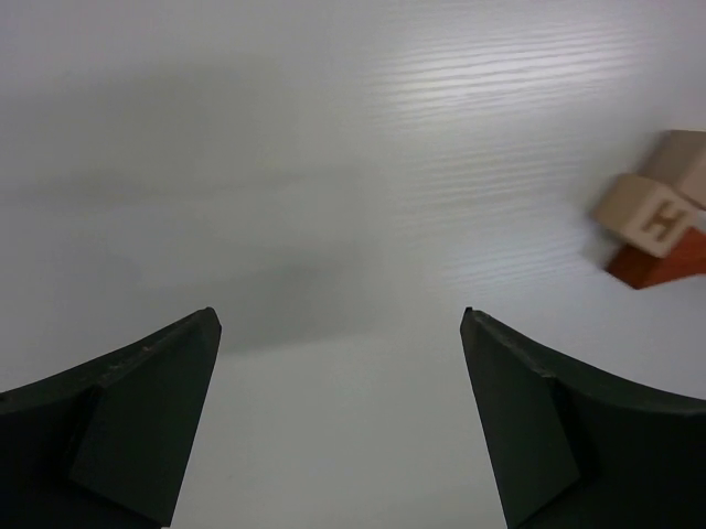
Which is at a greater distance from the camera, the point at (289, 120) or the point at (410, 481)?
the point at (410, 481)

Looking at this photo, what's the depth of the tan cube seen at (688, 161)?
0.207 m

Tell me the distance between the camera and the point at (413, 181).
0.227 m

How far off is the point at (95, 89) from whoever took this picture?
0.203 m

